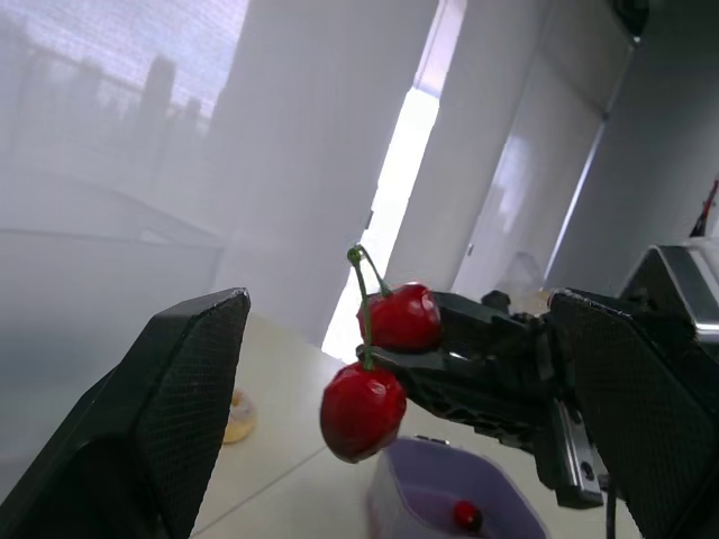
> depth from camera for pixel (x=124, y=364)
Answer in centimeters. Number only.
6.4
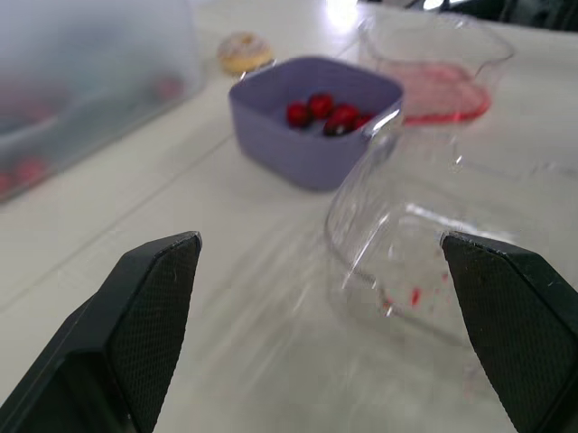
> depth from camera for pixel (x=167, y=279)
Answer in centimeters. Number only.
7.5
